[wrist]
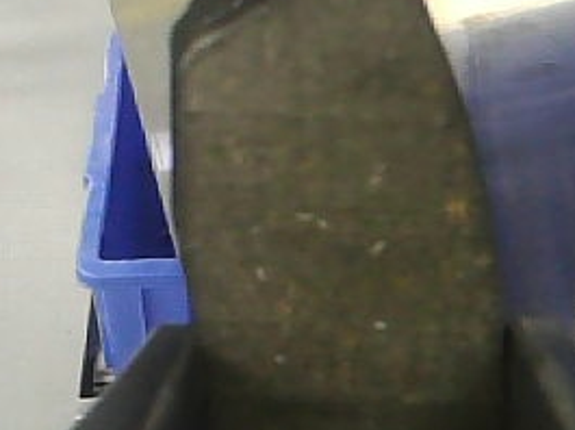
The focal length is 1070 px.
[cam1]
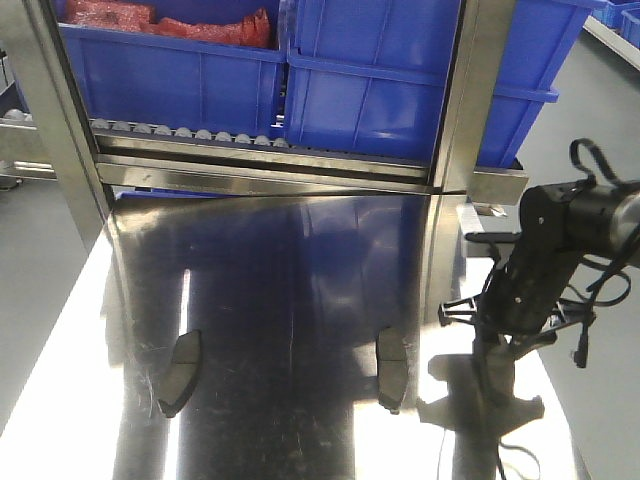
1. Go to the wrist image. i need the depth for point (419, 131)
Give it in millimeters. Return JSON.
{"answer_mm": 108}
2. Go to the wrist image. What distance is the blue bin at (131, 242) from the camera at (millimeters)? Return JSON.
{"answer_mm": 936}
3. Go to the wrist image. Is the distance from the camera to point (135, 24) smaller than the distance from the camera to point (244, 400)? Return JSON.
{"answer": false}
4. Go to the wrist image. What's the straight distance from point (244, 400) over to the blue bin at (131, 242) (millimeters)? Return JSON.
{"answer_mm": 835}
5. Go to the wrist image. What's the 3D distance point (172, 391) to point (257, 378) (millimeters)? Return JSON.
{"answer_mm": 11}
